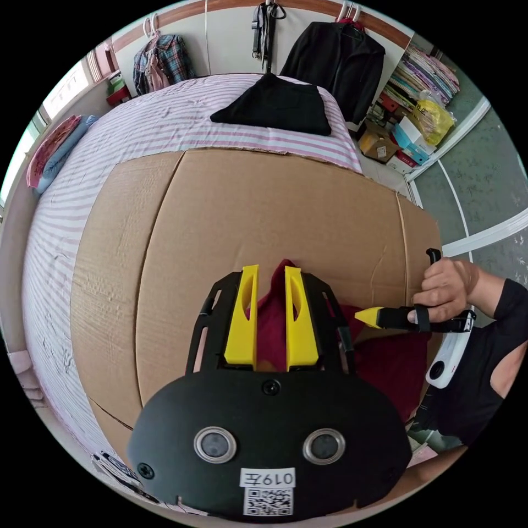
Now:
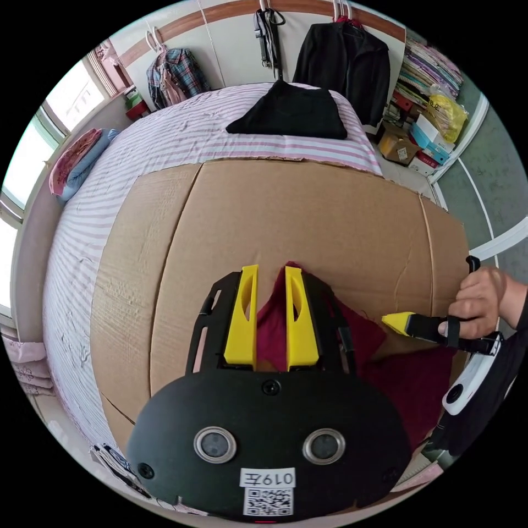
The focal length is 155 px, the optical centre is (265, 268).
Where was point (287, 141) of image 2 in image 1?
[271, 134]
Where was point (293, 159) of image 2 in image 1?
[277, 152]
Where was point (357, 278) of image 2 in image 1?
[337, 268]
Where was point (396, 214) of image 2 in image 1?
[373, 209]
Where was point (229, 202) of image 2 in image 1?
[212, 192]
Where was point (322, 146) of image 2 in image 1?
[305, 141]
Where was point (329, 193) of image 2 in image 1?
[311, 188]
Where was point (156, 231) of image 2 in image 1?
[135, 222]
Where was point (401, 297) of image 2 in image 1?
[377, 286]
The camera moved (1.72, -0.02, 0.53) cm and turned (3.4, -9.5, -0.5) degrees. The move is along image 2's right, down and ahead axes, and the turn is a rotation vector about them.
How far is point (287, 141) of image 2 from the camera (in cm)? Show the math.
Same point in image 1: (271, 134)
Lens distortion: too large to triangulate
Estimated depth ~ 33.7 cm
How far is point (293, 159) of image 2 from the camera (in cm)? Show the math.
Same point in image 1: (277, 152)
Lens distortion: too large to triangulate
Estimated depth ~ 30.1 cm
